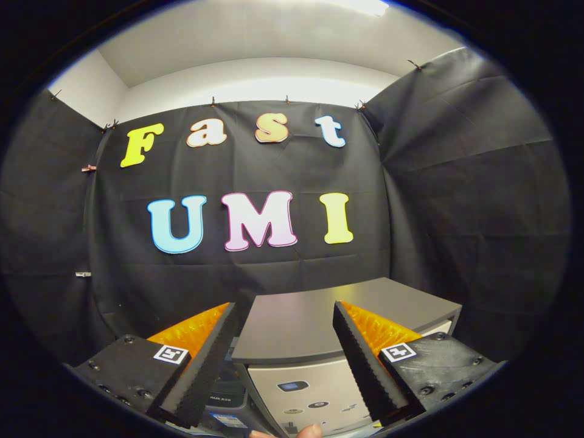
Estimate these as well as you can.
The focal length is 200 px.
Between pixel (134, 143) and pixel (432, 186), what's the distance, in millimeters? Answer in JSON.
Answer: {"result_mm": 1486}
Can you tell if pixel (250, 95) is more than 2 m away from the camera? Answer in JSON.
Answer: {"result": false}
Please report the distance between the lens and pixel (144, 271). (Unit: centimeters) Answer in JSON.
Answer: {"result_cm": 62.9}
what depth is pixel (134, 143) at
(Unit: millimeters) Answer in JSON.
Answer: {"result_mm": 719}
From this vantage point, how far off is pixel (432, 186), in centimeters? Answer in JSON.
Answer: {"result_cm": 74.0}
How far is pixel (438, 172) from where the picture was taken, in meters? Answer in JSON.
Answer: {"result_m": 0.698}
